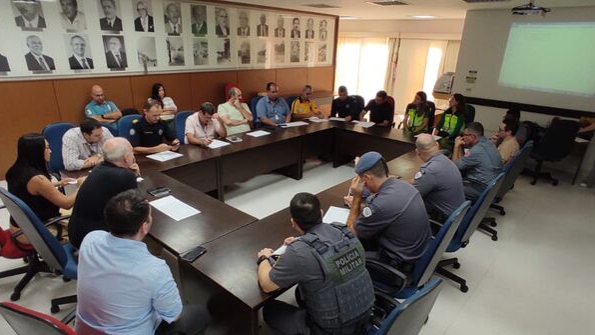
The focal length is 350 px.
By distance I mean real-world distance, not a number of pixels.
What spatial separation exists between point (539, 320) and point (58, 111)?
590 cm

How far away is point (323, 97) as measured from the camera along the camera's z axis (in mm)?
9073

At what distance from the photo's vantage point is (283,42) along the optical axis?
766 cm

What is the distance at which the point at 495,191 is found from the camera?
9.21 ft

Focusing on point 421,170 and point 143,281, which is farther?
point 421,170

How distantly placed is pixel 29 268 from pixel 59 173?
0.92 meters

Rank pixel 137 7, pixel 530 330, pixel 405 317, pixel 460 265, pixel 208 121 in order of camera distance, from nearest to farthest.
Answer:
1. pixel 405 317
2. pixel 530 330
3. pixel 460 265
4. pixel 208 121
5. pixel 137 7

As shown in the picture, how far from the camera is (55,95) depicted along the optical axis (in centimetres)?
472

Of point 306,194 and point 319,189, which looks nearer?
point 306,194

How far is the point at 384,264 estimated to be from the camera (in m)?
2.08

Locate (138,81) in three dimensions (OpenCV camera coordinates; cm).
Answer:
(-249, -133, 549)

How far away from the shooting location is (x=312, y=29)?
8.26 m

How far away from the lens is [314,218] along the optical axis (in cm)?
161

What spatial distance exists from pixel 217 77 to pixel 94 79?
212cm

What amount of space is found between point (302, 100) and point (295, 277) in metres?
4.80

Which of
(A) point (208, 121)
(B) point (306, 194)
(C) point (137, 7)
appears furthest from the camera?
(C) point (137, 7)

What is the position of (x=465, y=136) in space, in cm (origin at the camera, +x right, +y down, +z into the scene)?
(174, -31, 359)

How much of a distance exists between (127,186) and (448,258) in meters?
2.84

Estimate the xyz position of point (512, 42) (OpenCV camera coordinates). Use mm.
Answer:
(3828, -2206, 6280)

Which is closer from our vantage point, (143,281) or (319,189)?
(143,281)

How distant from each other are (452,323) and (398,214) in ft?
3.60

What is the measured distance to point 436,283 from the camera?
138cm

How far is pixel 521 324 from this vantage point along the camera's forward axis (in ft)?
8.19
